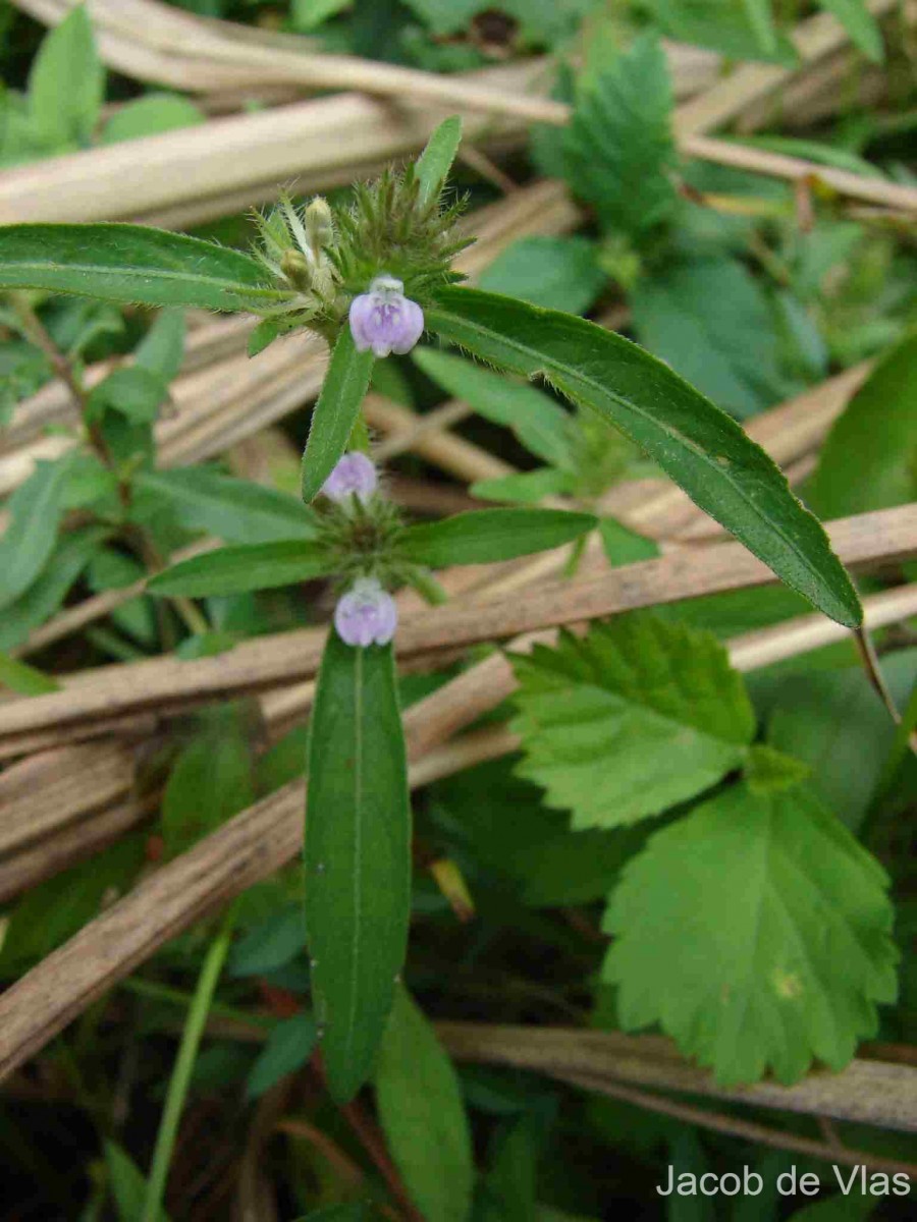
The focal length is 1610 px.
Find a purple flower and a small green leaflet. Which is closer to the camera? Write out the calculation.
Purple flower: pixel (385, 319), depth ~ 17.2 cm
Small green leaflet: pixel (356, 855), depth ~ 19.8 cm
Comparison: 17.2 < 19.8
Answer: purple flower
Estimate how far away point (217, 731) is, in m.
0.239
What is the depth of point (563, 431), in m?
0.259
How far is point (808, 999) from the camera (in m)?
0.208
